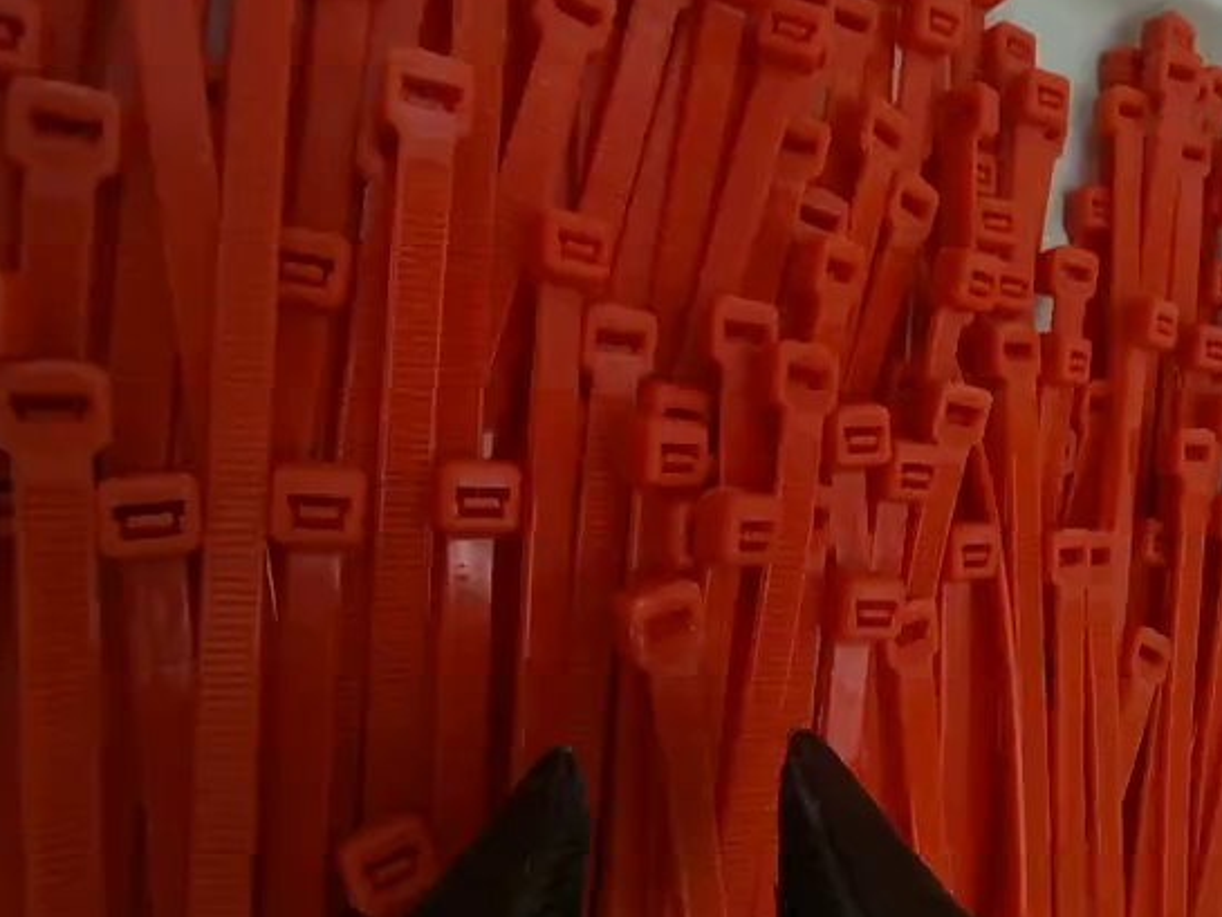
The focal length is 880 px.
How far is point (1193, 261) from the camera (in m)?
0.163
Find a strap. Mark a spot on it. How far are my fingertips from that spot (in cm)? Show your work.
Where the fingertips would meet: at (685, 785), depth ≈ 9.5 cm
Strap: at (424, 88), depth ≈ 9.4 cm
Forward = object depth − fingertip depth = 9.4 − 9.5 = -0.1 cm
Right of the fingertips ≈ -2.8 cm
Down from the fingertips ≈ -7.6 cm
Distance = √(forward² + right² + down²) = √((-0.1)² + (-2.8)² + (-7.6)²) = 8.1 cm
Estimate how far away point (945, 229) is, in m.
0.138
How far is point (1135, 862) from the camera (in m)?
0.151
